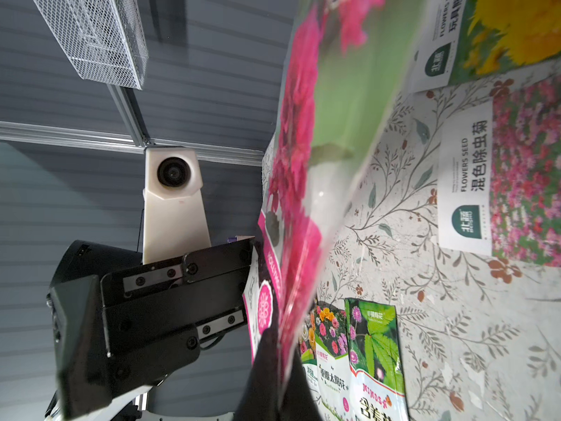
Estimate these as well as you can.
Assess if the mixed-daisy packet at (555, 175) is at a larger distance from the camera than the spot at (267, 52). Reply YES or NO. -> NO
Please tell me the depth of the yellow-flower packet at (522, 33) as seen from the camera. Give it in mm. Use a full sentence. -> The yellow-flower packet at (522, 33) has a depth from the camera of 165mm.
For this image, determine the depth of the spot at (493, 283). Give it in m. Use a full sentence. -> Seen from the camera, the spot at (493, 283) lies at a depth of 0.180m.
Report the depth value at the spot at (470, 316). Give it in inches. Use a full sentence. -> The z-distance from the camera to the spot at (470, 316) is 7.7in.
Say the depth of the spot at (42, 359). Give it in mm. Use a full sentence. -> From the viewpoint of this photo, the spot at (42, 359) is 658mm away.
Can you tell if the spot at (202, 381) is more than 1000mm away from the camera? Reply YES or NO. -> NO
